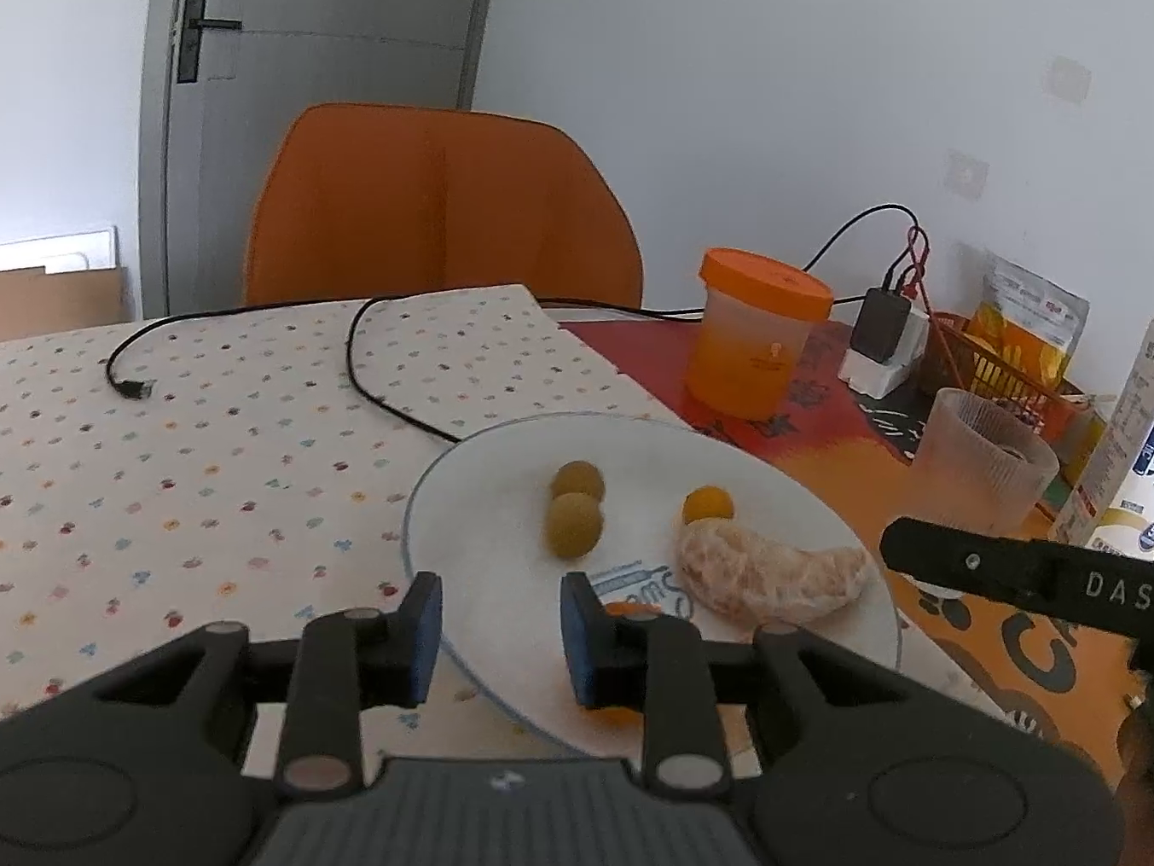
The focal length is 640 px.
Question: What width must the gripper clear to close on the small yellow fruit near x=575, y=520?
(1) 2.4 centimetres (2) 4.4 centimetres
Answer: (1) 2.4 centimetres

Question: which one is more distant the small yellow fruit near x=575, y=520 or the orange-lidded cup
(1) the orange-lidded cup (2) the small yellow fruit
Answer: (1) the orange-lidded cup

